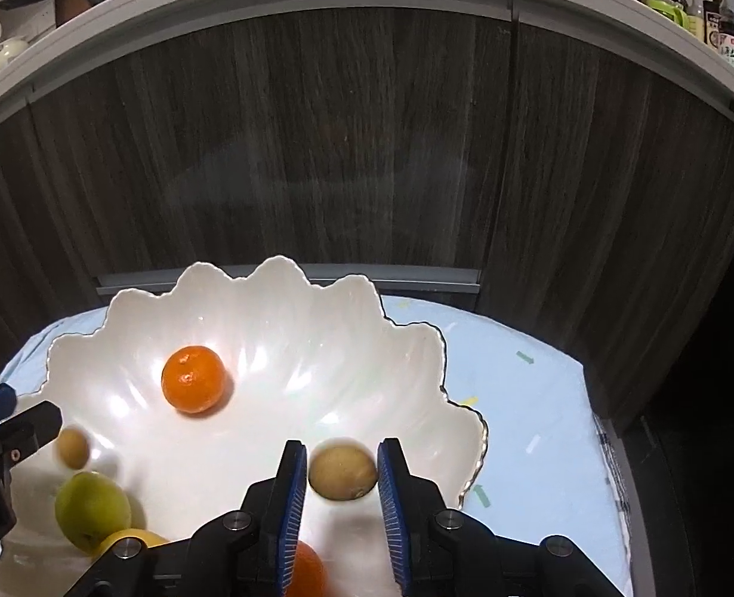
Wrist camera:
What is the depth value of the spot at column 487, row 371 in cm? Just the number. 25.2
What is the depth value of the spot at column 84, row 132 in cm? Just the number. 32.6
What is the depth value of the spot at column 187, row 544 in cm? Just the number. 6.2
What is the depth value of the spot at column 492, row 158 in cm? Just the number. 36.2
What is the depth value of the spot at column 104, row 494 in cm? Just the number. 13.2
